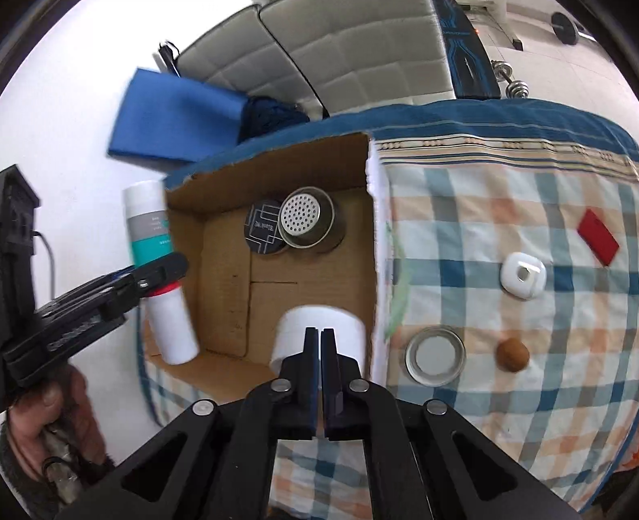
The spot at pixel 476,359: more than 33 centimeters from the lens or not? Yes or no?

No

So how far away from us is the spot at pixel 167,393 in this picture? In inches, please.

About 17.6 inches

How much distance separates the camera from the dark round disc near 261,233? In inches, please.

About 12.8 inches

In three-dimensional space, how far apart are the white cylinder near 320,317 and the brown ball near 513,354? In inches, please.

About 8.6 inches

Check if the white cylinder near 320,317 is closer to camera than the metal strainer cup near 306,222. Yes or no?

Yes

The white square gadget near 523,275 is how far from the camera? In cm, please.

About 19.5 centimeters

